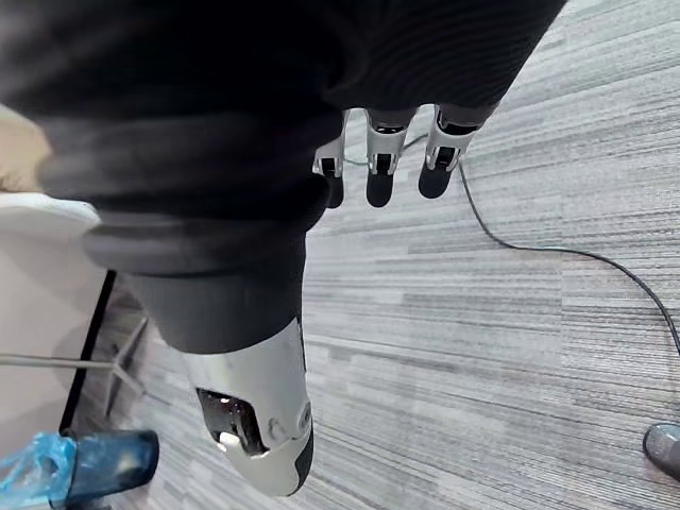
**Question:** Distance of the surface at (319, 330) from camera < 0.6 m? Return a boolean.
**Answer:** False

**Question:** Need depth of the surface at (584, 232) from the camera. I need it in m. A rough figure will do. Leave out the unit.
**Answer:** 0.55

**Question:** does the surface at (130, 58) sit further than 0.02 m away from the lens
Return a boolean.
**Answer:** True

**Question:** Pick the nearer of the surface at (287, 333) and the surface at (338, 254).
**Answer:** surface at (287, 333)

